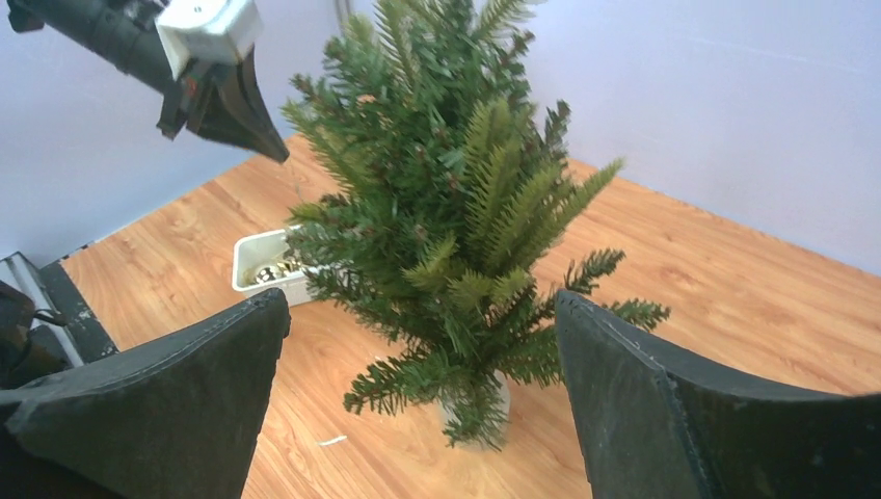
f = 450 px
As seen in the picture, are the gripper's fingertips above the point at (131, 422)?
Yes.
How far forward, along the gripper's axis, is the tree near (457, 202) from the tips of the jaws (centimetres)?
7.0 centimetres or so.
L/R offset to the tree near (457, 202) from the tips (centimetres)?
Approximately 1.6 centimetres to the right.
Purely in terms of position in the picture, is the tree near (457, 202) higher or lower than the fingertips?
The tree near (457, 202) is higher in the picture.
